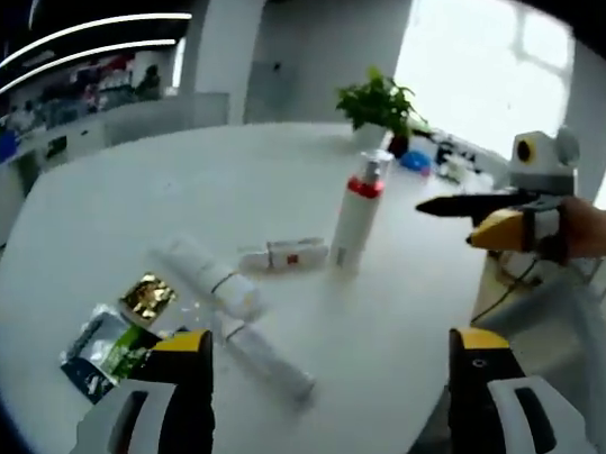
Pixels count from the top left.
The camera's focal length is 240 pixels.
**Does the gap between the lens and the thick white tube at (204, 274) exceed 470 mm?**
no

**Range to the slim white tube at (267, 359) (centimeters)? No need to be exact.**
about 18 cm

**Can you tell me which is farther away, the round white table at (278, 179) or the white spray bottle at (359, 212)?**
the round white table

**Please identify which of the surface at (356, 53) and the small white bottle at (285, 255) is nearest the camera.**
the small white bottle at (285, 255)

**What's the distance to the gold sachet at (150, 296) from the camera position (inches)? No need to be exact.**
about 9 in

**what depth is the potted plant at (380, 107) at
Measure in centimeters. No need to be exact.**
about 83 cm

